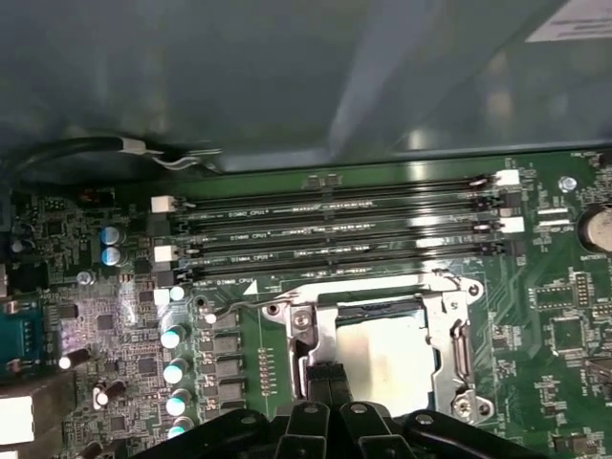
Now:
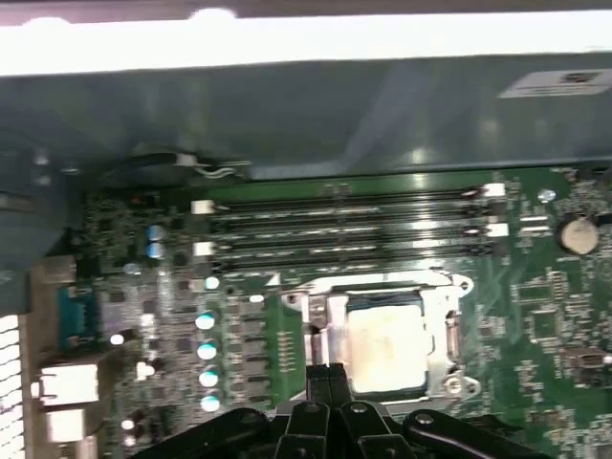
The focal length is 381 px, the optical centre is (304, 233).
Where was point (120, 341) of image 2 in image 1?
[67, 365]
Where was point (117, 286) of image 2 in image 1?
[68, 299]
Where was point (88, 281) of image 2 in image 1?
[33, 294]
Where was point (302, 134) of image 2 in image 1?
[270, 107]
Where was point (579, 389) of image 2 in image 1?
[608, 408]
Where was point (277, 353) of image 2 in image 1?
[258, 373]
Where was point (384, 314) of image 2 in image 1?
[381, 327]
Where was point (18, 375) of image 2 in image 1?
out of view
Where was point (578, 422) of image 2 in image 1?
[608, 446]
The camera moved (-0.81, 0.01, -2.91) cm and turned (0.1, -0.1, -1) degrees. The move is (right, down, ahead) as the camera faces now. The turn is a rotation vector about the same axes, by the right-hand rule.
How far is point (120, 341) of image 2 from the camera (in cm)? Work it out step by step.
Same point in image 1: (67, 365)
Lens distortion: small
Without the rotation = (67, 365) rotated by (-0.1, 0.1, 1) degrees = (66, 361)
Shift in x = 66 - 120 = -54 px
Pixels from centre = 66 - 304 = -238 px
Depth = (focal length * move right - pixels from centre * move ahead) / shift = (381 * (-0.81) - (-238) * (-2.91)) / (-54) = (-308.61 - 692.58) / (-54) = -1001.19 / (-54) = 18.5 cm
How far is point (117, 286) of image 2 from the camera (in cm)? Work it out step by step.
Same point in image 1: (68, 299)
Lens distortion: small
Without the rotation = (68, 299) rotated by (-0.1, 0.1, 1) degrees = (68, 295)
Shift in x = 68 - 117 = -49 px
Pixels from centre = 68 - 304 = -236 px
Depth = (focal length * move right - pixels from centre * move ahead) / shift = (381 * (-0.81) - (-236) * (-2.91)) / (-49) = (-308.61 - 686.76) / (-49) = -995.37 / (-49) = 20.3 cm
